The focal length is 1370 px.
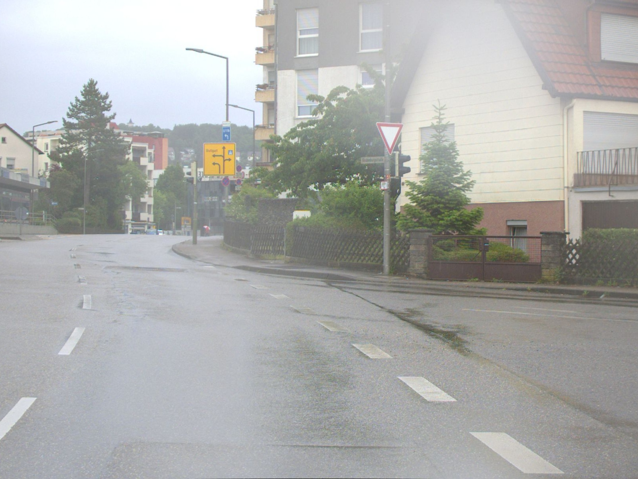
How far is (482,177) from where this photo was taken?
36.0m

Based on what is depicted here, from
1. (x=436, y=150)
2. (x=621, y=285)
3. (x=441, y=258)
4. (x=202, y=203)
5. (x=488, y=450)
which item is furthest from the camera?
(x=202, y=203)

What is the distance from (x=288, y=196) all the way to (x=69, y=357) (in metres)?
39.4

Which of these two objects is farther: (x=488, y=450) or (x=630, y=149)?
(x=630, y=149)

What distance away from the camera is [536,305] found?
22.3 m

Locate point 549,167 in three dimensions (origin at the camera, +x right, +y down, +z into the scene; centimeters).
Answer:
(563, -175, 3347)

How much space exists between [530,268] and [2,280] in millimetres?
11258

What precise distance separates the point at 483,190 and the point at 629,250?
7974mm

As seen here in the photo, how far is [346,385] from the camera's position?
11.8 m

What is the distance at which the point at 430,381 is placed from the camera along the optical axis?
1229cm

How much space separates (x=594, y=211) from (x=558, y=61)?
368 cm

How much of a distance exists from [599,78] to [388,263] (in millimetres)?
6809

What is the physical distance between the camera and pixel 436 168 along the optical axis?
38.1 metres

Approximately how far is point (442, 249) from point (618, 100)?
5.93 metres

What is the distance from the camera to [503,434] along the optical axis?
31.9 feet

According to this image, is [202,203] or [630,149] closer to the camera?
[630,149]

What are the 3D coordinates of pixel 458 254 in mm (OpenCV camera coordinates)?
(3188, 346, 31227)

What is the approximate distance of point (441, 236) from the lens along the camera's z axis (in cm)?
3105

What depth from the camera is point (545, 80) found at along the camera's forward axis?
3366 centimetres

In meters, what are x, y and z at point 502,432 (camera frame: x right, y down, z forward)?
(1.30, 1.35, 9.68)

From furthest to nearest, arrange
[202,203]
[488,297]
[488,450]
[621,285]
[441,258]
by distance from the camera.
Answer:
[202,203] > [441,258] > [621,285] > [488,297] > [488,450]

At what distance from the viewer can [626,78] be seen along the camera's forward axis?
33.6m

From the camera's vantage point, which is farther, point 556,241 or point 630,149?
point 630,149
